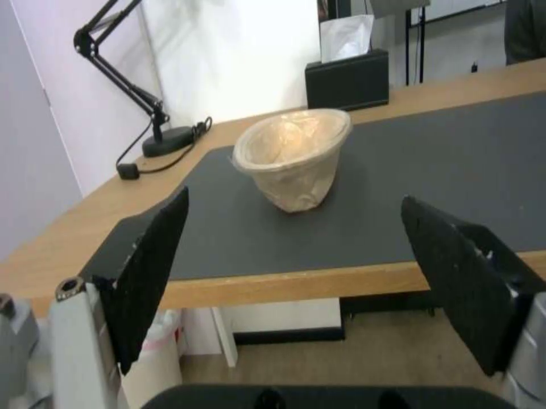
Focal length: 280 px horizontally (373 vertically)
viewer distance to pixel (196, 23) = 825 mm
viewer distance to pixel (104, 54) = 868 mm
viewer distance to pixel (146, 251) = 92 mm
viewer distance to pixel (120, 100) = 906 mm
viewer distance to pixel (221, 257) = 322 mm
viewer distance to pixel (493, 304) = 78 mm
